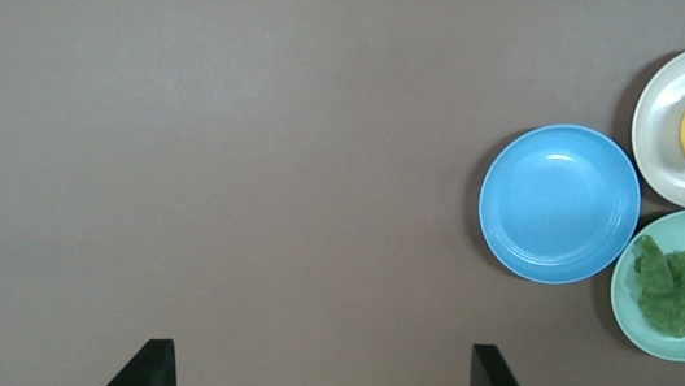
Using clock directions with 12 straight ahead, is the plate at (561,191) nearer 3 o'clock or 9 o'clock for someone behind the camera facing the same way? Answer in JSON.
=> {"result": "3 o'clock"}
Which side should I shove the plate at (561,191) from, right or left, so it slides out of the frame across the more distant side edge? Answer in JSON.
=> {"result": "right"}
